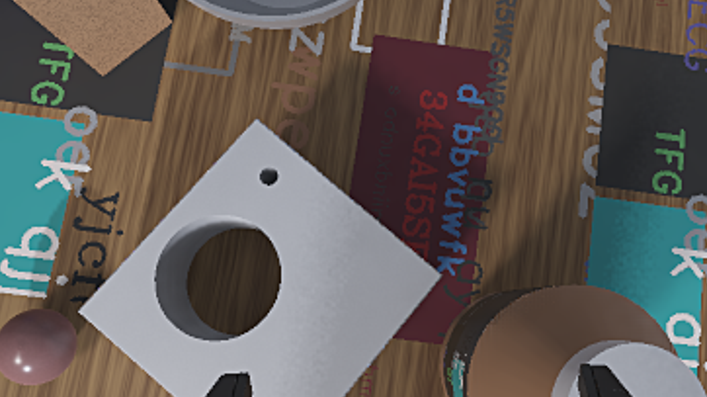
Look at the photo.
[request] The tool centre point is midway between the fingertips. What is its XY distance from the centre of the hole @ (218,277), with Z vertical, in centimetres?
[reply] ~6 centimeters
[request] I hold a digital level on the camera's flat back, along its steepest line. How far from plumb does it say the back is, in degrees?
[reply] ~82°
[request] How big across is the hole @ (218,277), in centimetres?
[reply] ~4 centimeters
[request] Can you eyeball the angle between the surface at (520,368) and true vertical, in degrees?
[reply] ~28°
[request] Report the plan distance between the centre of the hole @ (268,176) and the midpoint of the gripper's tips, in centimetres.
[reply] ~6 centimeters
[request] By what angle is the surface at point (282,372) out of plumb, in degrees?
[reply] ~90°
